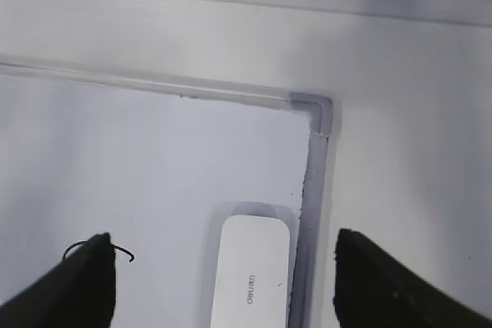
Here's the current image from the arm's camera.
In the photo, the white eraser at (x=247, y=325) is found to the right of the gripper.
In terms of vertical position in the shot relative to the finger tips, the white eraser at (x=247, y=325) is further down.
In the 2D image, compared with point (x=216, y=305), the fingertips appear higher.
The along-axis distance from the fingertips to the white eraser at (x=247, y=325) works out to 16 centimetres.
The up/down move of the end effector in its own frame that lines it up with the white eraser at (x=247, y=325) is 19 centimetres down.
